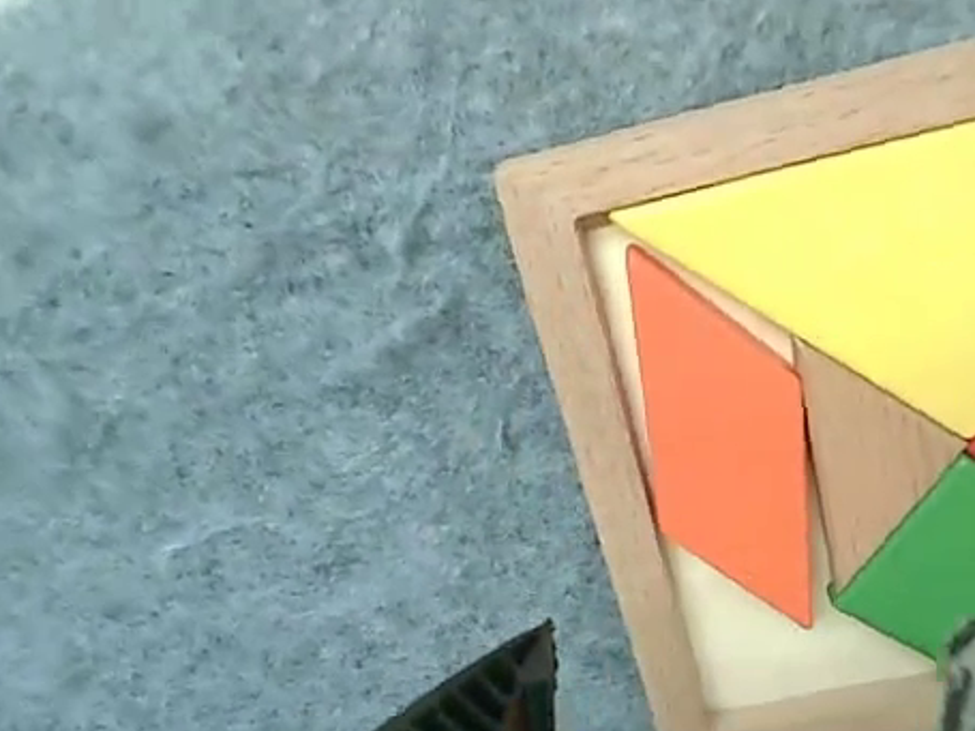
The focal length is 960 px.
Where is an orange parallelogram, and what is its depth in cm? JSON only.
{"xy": [723, 436], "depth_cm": 15.7}
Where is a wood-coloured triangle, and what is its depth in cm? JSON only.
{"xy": [868, 457], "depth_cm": 15.7}
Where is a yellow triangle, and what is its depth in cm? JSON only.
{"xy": [954, 230], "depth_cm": 14.0}
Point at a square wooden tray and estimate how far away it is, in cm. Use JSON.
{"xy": [547, 198], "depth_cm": 14.0}
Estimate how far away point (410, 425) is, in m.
0.166
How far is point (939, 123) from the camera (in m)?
0.134
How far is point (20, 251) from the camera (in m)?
0.154
